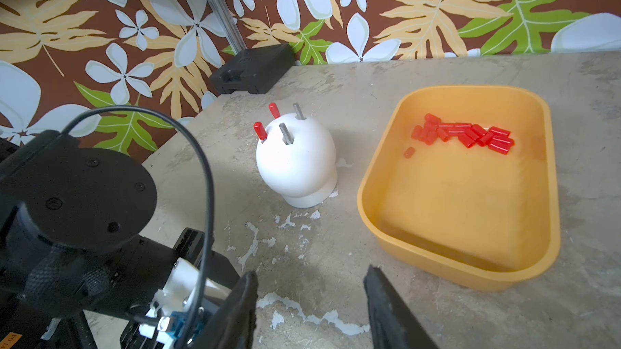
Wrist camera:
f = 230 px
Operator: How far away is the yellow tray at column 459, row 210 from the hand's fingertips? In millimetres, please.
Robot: 252 millimeters.
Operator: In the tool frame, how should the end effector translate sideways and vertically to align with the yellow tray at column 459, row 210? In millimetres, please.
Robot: Right 175 millimeters, then down 93 millimeters.
